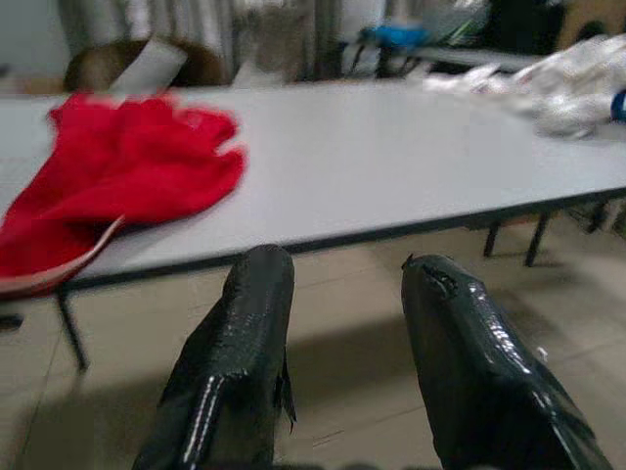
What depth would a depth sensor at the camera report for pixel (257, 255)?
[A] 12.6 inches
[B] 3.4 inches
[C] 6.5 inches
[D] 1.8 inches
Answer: B
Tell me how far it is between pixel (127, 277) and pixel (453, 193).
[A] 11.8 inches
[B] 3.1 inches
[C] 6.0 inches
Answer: A
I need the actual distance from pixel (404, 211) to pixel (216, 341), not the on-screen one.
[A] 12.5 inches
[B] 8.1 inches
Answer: A
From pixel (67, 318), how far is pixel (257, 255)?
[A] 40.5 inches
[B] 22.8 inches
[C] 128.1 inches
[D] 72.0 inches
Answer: A
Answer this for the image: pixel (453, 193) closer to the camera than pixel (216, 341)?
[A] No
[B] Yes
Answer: A
